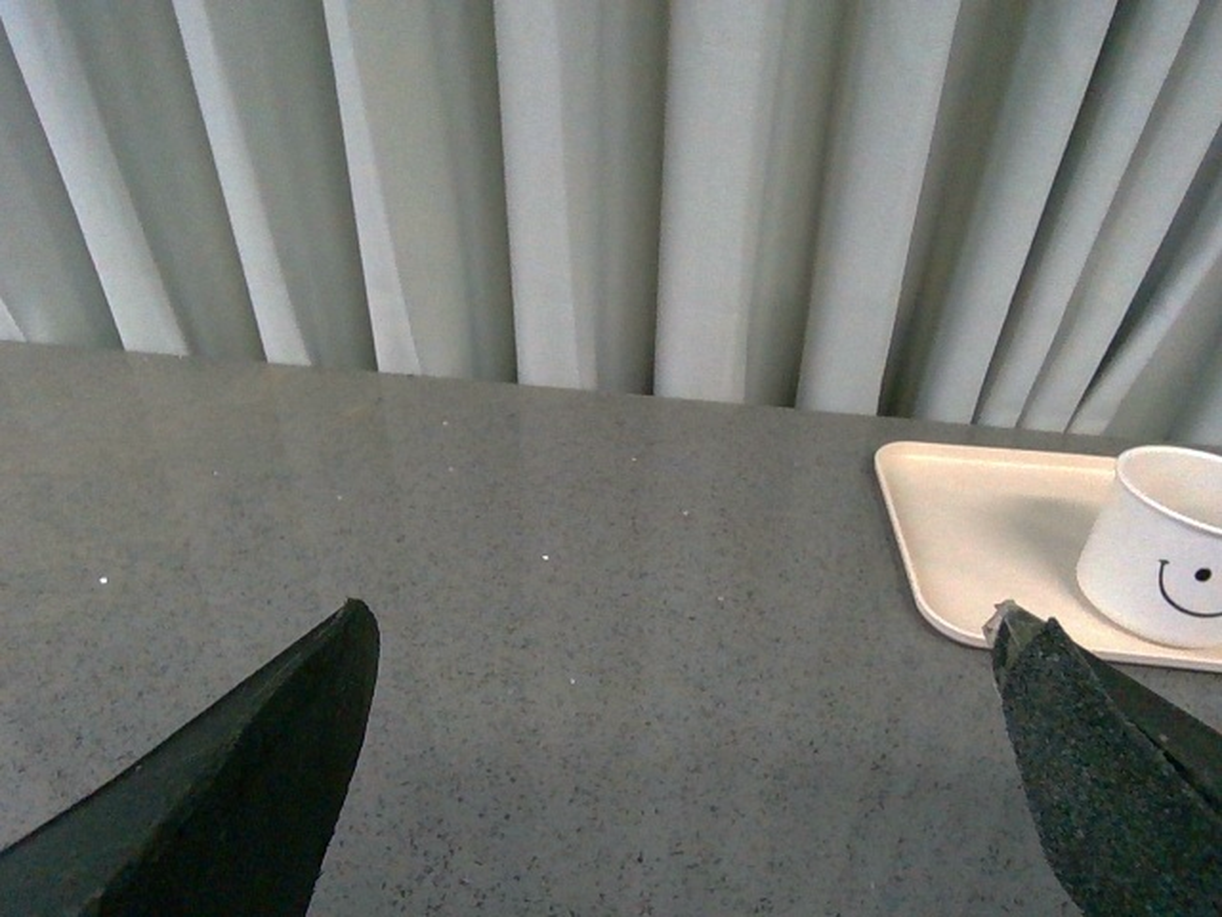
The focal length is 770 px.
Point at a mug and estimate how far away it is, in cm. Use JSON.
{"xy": [1163, 543], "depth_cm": 40.2}
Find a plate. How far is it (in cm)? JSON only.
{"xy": [974, 528], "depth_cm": 52.6}
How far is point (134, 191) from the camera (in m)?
0.659
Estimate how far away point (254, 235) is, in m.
0.654
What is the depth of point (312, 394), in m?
0.695
